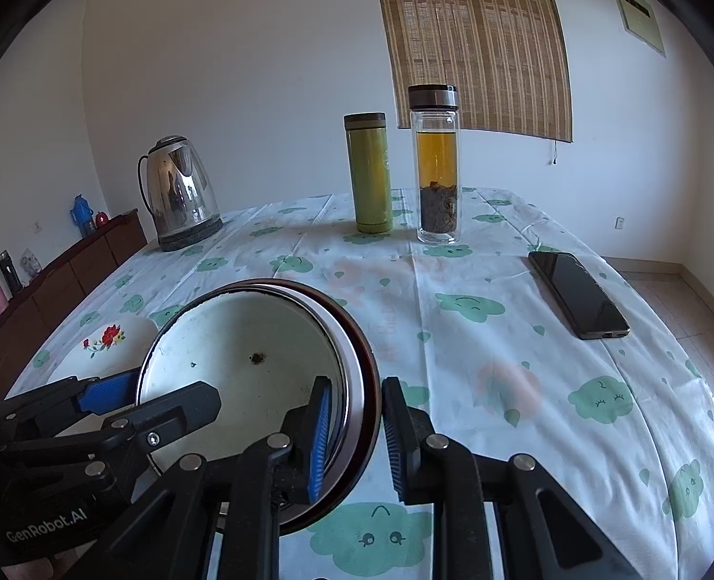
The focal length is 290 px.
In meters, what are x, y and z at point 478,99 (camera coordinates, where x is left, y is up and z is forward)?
(-0.716, 1.140, 1.337)

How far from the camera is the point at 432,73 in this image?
4.271 ft

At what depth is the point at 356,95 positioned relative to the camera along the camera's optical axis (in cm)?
139.8

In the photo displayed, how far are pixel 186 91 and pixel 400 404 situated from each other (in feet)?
7.211

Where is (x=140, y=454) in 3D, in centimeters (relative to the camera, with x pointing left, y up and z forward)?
(7.4, -5.5, 6.6)

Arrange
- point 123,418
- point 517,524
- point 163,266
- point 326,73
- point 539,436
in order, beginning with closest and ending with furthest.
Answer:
point 517,524, point 123,418, point 539,436, point 163,266, point 326,73

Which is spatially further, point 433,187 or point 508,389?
point 433,187

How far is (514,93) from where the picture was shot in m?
1.262

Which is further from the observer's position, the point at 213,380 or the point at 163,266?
the point at 163,266

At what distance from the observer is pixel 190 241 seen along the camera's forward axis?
53.2 centimetres

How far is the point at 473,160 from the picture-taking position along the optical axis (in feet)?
5.030

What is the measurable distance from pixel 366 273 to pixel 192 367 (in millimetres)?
226

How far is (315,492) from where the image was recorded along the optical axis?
6.5cm

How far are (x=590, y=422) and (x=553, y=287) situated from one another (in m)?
0.164

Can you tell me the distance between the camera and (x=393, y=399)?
99mm

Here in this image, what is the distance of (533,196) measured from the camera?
157.0 cm

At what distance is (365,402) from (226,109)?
6.498ft

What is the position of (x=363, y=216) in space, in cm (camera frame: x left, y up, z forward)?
(-1.0, 11.3, 43.5)

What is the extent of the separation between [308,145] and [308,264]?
1485 millimetres

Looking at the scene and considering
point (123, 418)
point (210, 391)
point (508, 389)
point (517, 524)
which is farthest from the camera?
point (508, 389)

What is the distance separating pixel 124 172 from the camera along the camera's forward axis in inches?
65.93

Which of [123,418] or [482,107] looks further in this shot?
[482,107]

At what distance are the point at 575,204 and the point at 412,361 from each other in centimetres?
207.4
